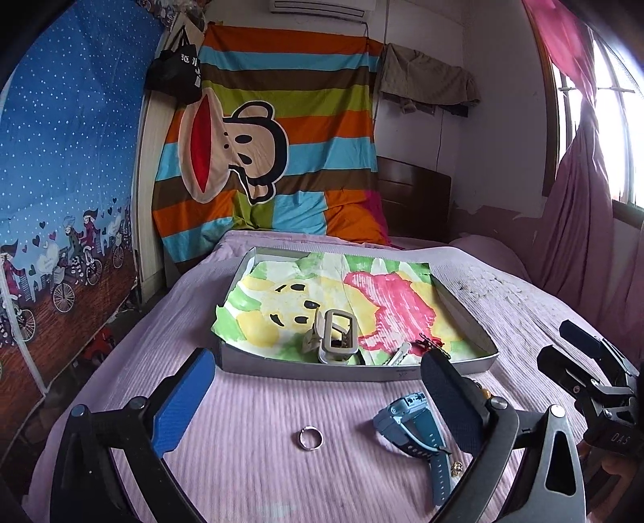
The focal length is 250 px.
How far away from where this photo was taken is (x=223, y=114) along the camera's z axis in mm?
1111

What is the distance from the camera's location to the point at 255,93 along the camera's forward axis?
46.22 inches

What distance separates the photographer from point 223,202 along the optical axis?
110.1cm

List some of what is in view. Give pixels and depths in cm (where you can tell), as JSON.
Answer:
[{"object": "slim silver hair clip", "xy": [399, 353], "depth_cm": 27.3}, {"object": "silver ring", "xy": [310, 437]}, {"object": "bed", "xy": [258, 402], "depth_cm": 18.6}]

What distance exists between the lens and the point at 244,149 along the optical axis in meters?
1.21

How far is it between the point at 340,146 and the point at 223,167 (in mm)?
683

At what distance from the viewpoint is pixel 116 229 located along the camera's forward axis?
69.7cm

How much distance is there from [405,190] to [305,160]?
73.2cm

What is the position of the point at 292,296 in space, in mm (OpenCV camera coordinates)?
(-36, 23, 351)

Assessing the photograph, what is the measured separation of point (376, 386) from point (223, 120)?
1470 millimetres

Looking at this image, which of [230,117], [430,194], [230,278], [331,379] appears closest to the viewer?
[331,379]

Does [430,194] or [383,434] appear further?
[430,194]

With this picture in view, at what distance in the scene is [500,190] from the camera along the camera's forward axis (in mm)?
1121

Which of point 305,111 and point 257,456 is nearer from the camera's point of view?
point 257,456

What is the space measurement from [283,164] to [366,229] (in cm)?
60.2

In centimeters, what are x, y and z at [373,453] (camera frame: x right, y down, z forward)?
(4.5, 14.0, 16.2)

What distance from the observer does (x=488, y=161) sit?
47.29 inches

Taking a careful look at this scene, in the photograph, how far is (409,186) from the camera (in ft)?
5.13
